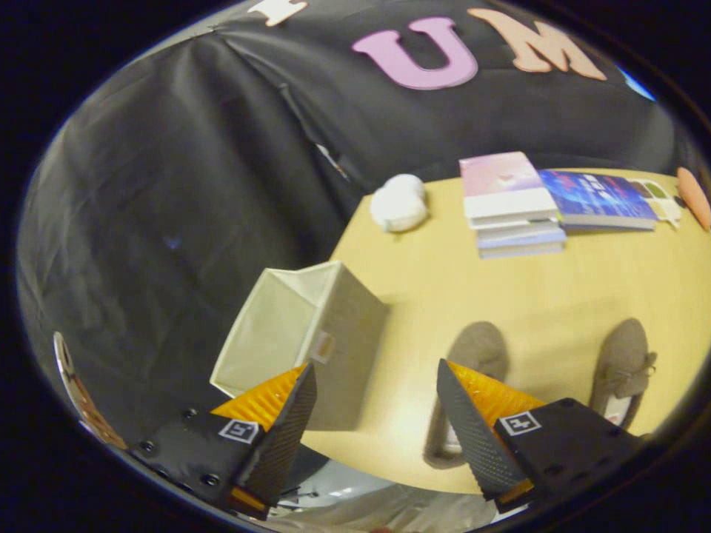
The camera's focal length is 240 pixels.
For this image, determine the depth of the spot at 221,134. Approximately 507 mm.
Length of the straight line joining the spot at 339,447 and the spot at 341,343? Approximately 214 mm.
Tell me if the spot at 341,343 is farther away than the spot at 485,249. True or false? False.
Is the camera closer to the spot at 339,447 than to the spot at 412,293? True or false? True.
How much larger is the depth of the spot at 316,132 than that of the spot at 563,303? Approximately 482 mm.
